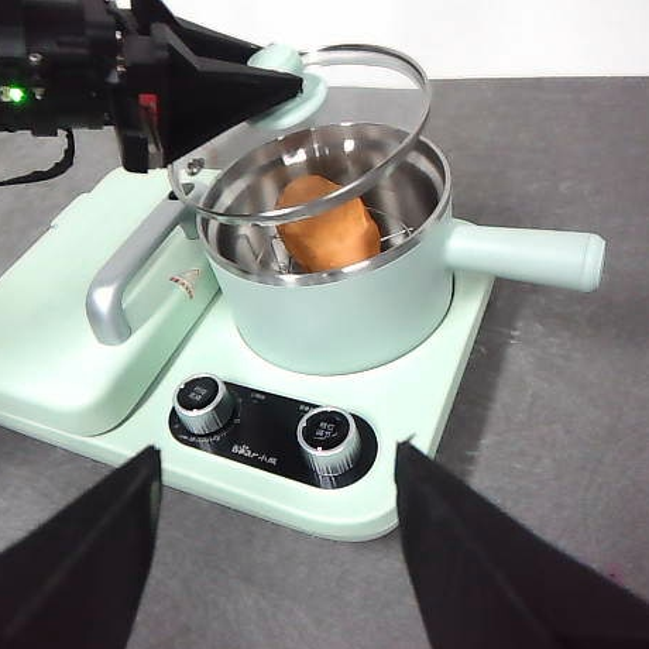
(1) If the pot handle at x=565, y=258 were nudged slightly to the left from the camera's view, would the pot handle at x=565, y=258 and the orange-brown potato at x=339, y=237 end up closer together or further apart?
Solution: Closer together
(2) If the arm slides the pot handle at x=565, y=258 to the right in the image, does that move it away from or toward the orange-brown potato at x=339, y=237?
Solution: Away from
